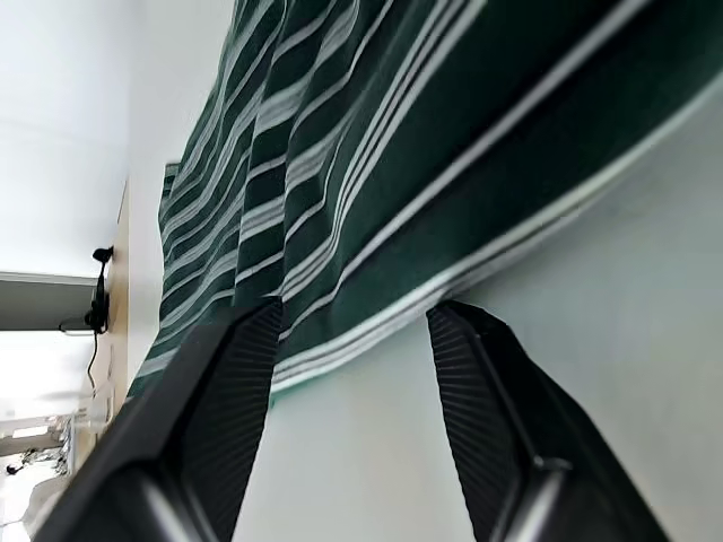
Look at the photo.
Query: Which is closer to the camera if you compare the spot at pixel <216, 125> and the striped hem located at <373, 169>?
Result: The striped hem located at <373, 169> is in front.
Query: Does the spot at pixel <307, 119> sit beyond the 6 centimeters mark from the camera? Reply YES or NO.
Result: YES
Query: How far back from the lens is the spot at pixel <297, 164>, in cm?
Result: Somewhere near 13.8 centimeters.
